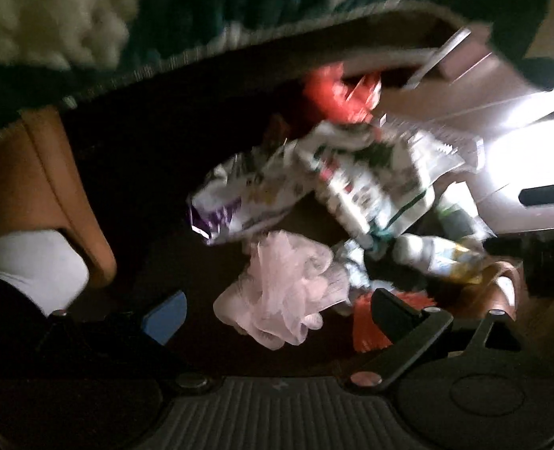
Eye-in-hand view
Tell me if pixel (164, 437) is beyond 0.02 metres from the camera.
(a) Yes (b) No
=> a
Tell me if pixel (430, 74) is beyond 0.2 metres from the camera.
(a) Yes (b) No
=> a
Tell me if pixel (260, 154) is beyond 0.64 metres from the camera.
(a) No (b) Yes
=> a
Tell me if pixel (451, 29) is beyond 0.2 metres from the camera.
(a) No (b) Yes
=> b
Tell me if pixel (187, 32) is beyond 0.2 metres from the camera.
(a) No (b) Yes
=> a
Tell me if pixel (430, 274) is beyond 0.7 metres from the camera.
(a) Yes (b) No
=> b
